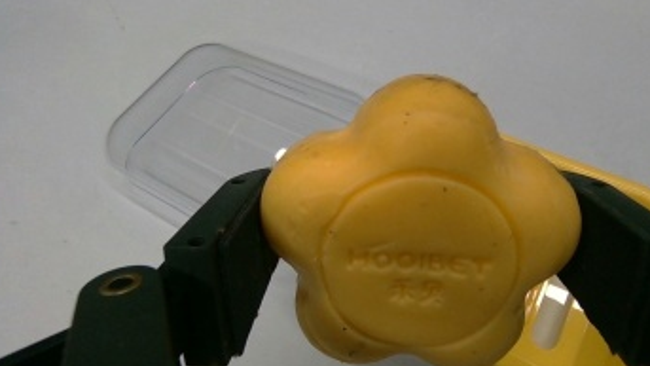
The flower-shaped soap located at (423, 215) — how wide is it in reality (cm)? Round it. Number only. 5
